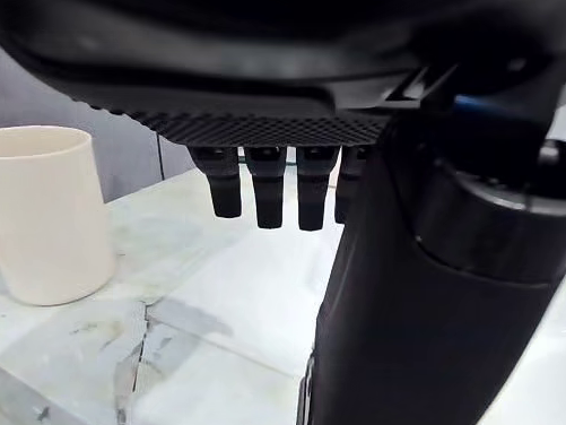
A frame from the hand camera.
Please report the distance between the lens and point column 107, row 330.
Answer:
259 millimetres.
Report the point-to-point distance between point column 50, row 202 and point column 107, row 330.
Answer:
99 millimetres.
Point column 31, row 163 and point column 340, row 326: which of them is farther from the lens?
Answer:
Point column 31, row 163.
